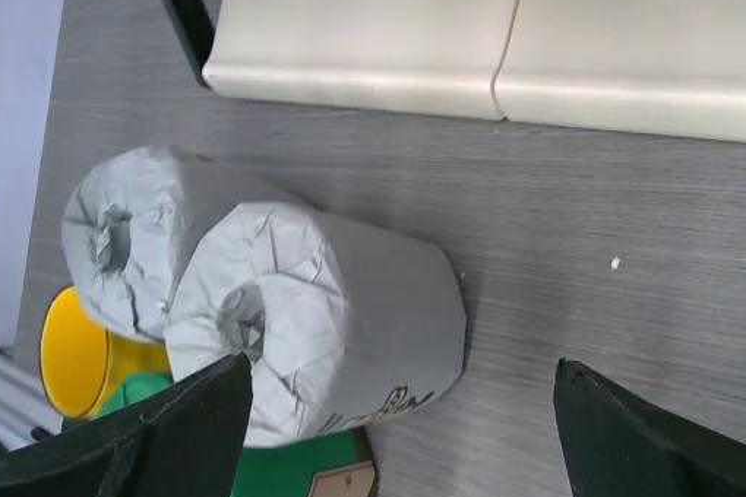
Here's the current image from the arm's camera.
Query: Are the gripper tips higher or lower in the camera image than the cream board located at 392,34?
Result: lower
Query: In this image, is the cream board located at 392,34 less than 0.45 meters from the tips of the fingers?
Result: yes
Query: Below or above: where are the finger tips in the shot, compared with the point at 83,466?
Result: above
